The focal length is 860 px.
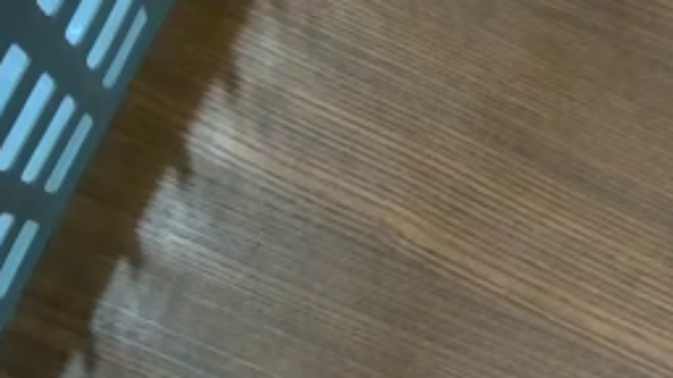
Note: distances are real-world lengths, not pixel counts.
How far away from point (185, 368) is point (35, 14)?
0.471ft

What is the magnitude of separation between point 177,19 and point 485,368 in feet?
0.55

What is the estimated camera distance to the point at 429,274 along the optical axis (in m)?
0.30

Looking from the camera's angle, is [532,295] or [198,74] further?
[198,74]

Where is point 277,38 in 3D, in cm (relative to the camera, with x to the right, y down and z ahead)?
(-2.1, -5.3, 31.9)

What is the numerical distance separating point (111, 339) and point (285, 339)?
0.06 m

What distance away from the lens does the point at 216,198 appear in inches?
12.14

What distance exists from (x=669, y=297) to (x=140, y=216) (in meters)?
0.19

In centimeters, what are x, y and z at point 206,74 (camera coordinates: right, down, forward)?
(-4.7, -4.0, 31.8)

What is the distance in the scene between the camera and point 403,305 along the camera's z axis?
298mm

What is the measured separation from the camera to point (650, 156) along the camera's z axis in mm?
304

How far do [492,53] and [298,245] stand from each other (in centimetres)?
9.8

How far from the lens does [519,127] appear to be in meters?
0.31

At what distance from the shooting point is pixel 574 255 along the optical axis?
0.30 metres

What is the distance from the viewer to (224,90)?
316 mm

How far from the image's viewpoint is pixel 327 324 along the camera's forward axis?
298mm

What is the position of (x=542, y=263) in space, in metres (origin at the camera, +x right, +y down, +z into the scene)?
(0.073, 0.027, 0.298)

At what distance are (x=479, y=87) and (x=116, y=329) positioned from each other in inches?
6.12

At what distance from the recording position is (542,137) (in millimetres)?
307
